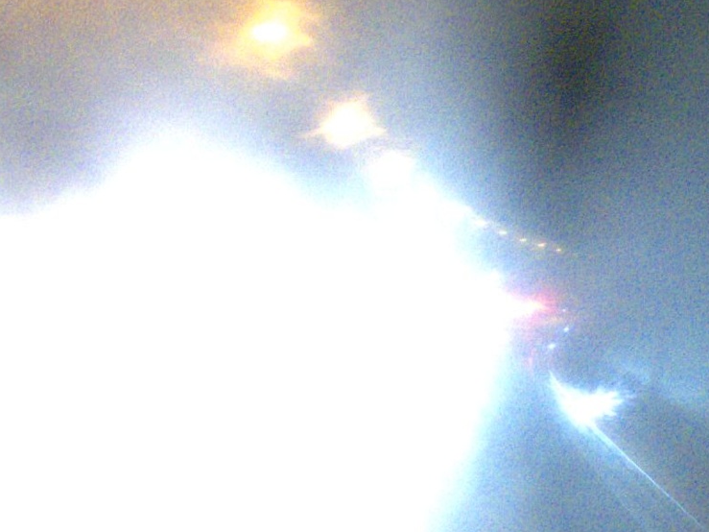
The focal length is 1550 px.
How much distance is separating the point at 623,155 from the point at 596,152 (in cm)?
509

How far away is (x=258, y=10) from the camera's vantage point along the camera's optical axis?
20.1m

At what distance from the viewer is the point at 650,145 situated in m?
24.1

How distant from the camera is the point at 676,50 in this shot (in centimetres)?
1870

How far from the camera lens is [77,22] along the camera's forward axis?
2088cm

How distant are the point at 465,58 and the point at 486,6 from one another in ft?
14.5

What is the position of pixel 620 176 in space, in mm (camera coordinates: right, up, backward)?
(5164, 1658, -29830)

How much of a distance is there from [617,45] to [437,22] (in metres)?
2.73

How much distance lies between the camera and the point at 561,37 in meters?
21.6

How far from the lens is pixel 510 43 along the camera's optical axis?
22220mm

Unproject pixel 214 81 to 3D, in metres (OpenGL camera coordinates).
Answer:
(-2.35, 2.97, -26.40)

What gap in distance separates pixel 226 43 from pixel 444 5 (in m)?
4.54

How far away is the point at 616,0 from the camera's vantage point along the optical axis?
1884 cm

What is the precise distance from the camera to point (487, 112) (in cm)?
3106

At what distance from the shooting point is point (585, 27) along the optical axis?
2096 centimetres

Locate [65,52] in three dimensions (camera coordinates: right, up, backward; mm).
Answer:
(-4035, 2851, -22114)
